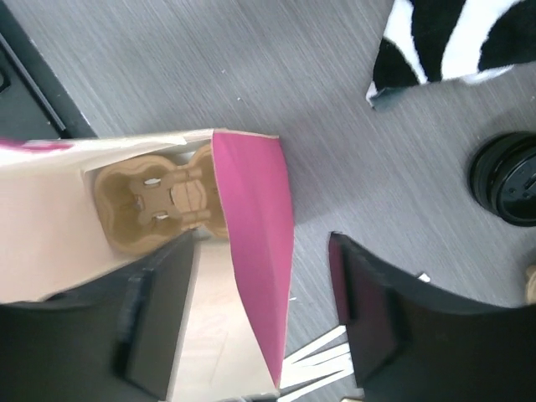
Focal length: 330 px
the paper bag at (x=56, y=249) side-to-side offset from the jaws - Left by 21 cm.
the paper bag depth from viewpoint - 32 cm.
